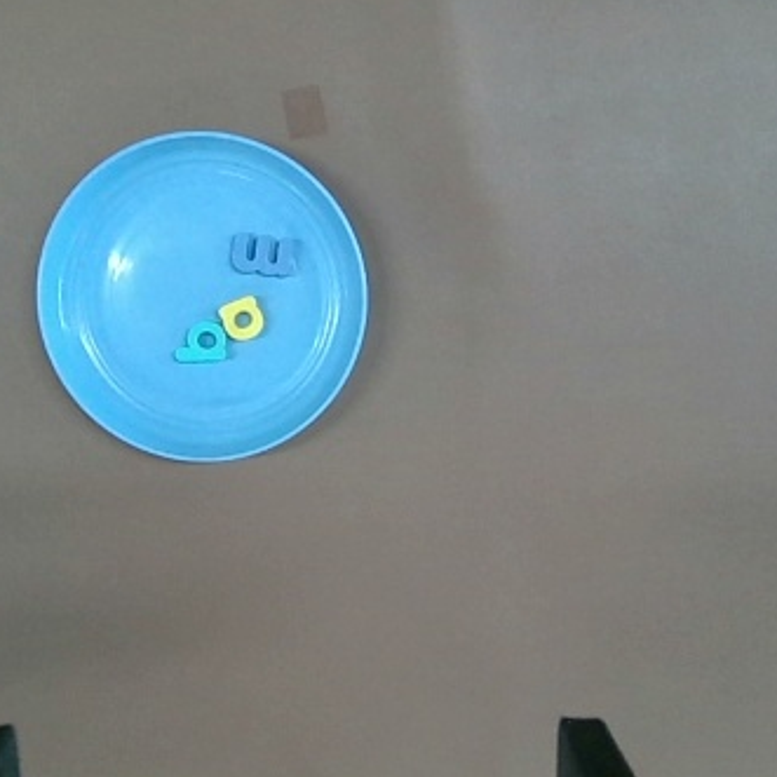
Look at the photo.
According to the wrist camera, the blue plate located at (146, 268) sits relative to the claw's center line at 0.10 meters up.
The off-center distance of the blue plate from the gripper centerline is 0.12 meters left.
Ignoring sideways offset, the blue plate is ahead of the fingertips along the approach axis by 0.41 meters.
